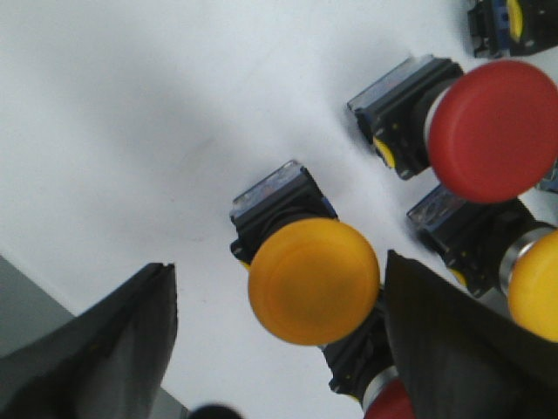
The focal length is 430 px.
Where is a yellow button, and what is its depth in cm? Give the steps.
Pixel: (315, 272)
Edge pixels: (248, 281), (378, 281)
Span in pixels = 378 − 248 = 130 px
Physical span ≈ 3.8 cm
Distance from the camera = focal length × physical span / span in pixels = 430 × 3.8 / 130 = 12.6 cm
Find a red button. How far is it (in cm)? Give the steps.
Pixel: (493, 141)
Edge pixels: (493, 62), (493, 202)
Span in pixels = 202 − 62 = 140 px
Physical span ≈ 3.8 cm
Distance from the camera = focal length × physical span / span in pixels = 430 × 3.8 / 140 = 11.7 cm
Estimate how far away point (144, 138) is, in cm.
17.7
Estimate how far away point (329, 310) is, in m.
0.123
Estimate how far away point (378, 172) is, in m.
0.196
